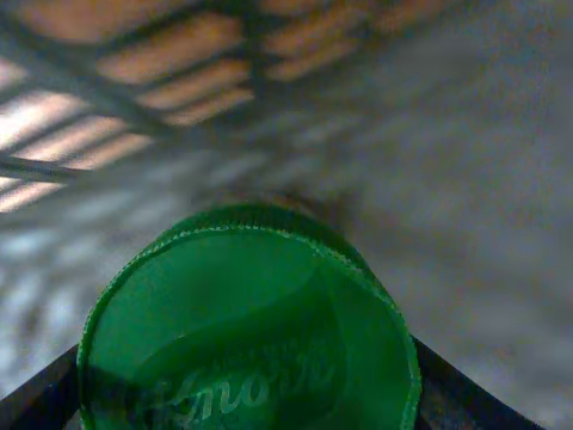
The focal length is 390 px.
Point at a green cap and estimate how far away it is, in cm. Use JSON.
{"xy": [246, 336], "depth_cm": 7.3}
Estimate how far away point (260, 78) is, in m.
0.144
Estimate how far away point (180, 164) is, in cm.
15.2
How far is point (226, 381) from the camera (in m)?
0.073
